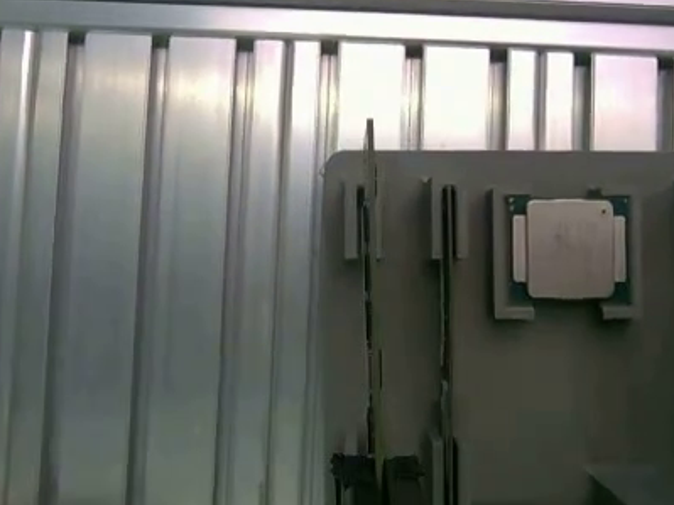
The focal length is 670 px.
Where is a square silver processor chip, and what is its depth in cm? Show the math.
Position in the image: (573, 259)
Opposite edges: (575, 200), (575, 299)
Apparent size = 299 - 200 = 99 px
Physical size ~ 4.3 cm
Depth = focal length * physical size / apparent size = 670 * 4.3 / 99 = 29.1 cm
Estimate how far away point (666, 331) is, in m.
0.297
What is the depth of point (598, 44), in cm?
31.3
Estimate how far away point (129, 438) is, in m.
0.298
